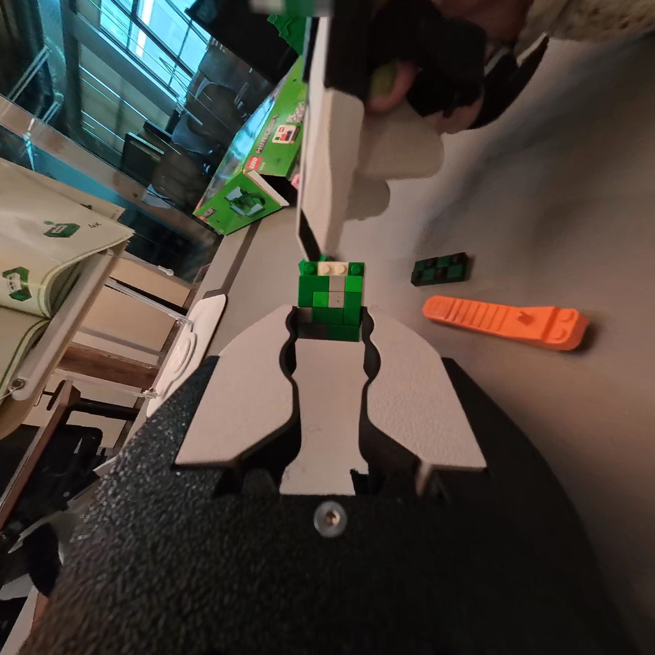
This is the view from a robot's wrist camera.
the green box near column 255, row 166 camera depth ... 37.4 cm
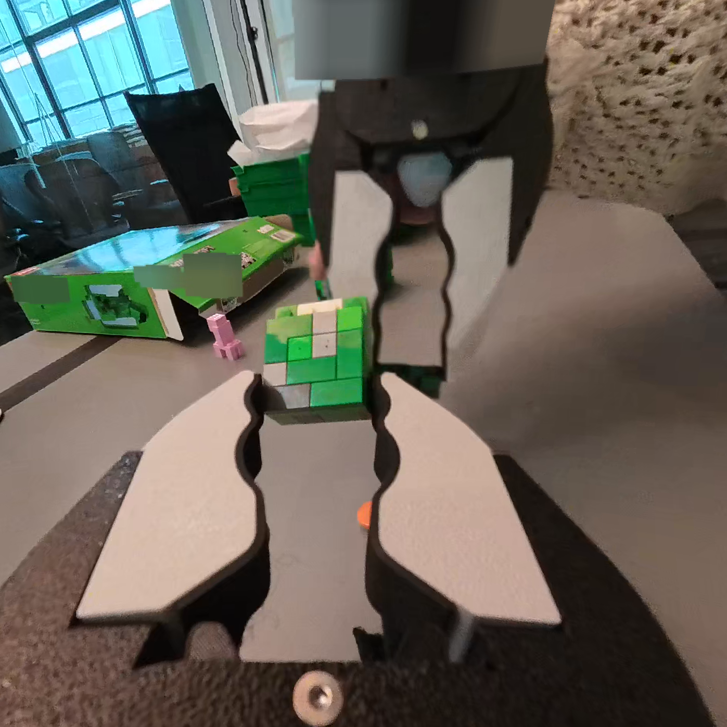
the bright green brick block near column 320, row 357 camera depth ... 12.7 cm
